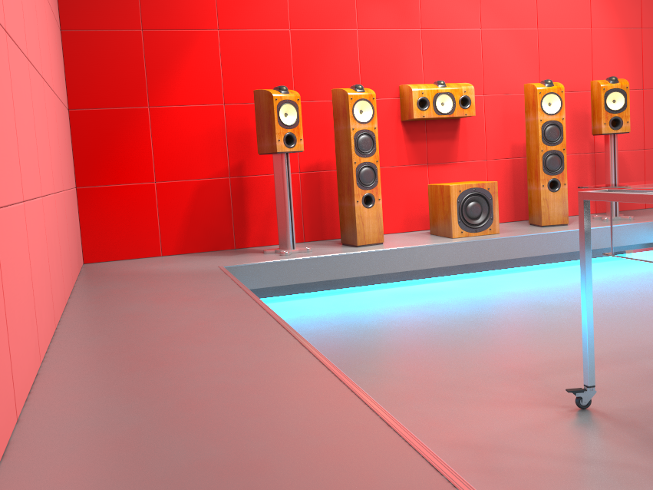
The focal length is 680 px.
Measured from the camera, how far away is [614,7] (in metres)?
5.46

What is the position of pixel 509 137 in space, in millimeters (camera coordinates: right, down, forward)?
(1432, -845, 5296)

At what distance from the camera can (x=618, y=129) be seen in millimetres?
4923

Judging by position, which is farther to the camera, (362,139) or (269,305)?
(362,139)

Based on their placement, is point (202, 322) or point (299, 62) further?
point (299, 62)

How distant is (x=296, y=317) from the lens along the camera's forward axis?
143 inches

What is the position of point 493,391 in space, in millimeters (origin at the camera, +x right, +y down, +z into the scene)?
(571, 498, 2329)

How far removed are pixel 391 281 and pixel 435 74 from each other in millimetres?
1669

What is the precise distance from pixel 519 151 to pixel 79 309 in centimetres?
367

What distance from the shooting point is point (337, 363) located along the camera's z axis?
2767mm

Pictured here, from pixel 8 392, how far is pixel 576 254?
4.19 metres

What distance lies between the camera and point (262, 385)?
1765mm

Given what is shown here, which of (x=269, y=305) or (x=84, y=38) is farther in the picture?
(x=84, y=38)

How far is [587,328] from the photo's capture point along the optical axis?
6.81 ft

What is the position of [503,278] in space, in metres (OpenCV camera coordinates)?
(1.14, 0.21, 4.37)

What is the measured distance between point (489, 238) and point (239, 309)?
7.36ft

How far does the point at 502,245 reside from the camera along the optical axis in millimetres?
4470

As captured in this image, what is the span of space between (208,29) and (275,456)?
12.4 ft

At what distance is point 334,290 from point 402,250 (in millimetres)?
497

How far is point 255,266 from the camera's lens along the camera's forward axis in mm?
4003

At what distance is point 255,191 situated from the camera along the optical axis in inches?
187

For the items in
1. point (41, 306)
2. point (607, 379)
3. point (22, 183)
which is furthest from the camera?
point (607, 379)

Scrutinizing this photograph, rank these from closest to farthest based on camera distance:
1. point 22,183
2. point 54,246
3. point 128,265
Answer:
point 22,183, point 54,246, point 128,265
